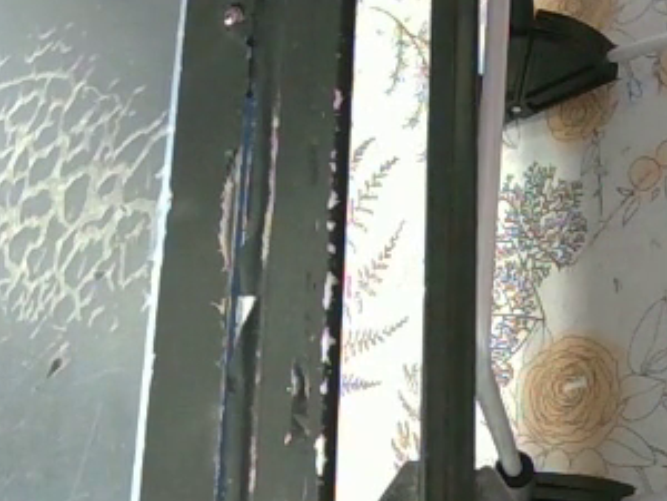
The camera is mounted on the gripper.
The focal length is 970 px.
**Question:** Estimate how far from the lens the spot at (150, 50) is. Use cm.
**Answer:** 58.7 cm

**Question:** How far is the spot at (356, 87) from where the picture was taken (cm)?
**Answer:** 44.2 cm

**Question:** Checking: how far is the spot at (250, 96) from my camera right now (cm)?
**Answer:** 49.7 cm

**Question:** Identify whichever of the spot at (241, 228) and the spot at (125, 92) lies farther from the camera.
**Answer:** The spot at (125, 92)

